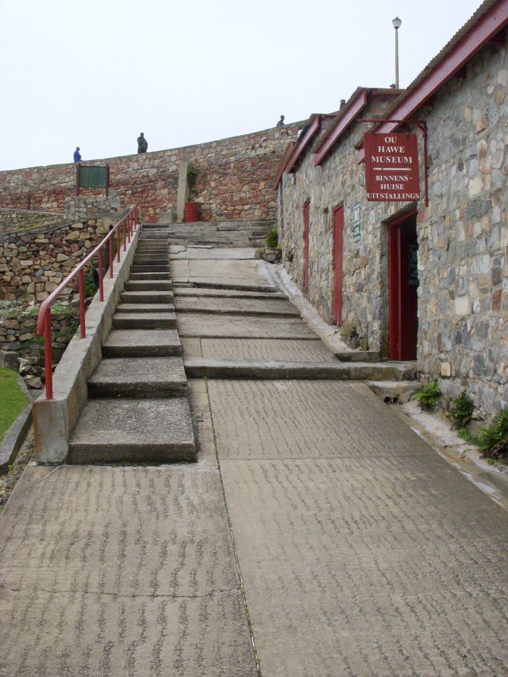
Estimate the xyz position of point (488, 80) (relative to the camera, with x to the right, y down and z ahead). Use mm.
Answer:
(1736, -1912, 4582)

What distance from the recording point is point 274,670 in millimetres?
2277

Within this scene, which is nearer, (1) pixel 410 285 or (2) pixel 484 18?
(2) pixel 484 18

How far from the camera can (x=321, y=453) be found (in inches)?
175

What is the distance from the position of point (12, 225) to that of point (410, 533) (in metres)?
21.0

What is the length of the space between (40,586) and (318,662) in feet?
4.23

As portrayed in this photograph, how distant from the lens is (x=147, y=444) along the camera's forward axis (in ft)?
13.7

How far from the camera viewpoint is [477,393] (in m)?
4.78

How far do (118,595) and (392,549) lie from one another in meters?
1.36

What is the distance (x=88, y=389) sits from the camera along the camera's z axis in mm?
5172

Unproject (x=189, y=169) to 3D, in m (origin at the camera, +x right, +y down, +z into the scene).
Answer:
(-2.23, -5.84, 21.38)

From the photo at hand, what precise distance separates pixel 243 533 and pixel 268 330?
5.26 metres

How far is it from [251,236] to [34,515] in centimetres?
1193

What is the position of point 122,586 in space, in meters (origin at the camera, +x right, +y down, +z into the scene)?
(-0.59, 1.11, 2.77)

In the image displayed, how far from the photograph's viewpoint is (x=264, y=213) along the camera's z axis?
19.7 m

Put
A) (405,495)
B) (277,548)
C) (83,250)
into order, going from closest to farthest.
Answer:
(277,548) → (405,495) → (83,250)

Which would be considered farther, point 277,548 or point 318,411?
point 318,411

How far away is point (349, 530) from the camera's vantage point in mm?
3322

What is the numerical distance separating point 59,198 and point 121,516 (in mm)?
24258

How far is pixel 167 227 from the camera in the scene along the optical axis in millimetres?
15805

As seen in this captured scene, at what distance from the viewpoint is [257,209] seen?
20.0 metres

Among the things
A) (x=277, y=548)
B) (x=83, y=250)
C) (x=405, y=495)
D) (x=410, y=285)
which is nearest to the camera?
(x=277, y=548)

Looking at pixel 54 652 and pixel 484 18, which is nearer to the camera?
pixel 54 652
